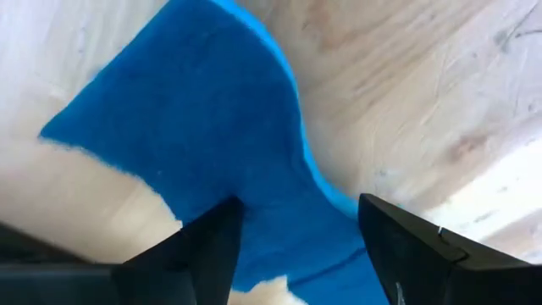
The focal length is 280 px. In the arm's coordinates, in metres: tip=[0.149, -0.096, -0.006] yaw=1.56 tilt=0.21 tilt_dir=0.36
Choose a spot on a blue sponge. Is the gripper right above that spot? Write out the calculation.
Blue sponge: at (212, 161)
Spot straight below the gripper: (297, 196)
Error right in the picture ≈ -0.033 m
Error up in the picture ≈ 0.016 m
Picture right, in the arm's axes = (cos(yaw), sin(yaw)) = (cos(1.56), sin(1.56)) = (0.011, 1.000)
Picture up, in the arm's axes = (-sin(yaw), cos(yaw)) = (-1.000, 0.011)
Move = error right · picture right + error up · picture up = -0.033 · (0.011, 1.000) + 0.016 · (-1.000, 0.011) = (-0.016, -0.033) m
Goal = tip + move = (0.149, -0.096) + (-0.016, -0.033) = (0.133, -0.129) m
Length of the move = √((-0.016)² + (-0.033)²) = 0.037 m
Lined up (within 0.02 m)? 0.037 ≥ 0.02, so no
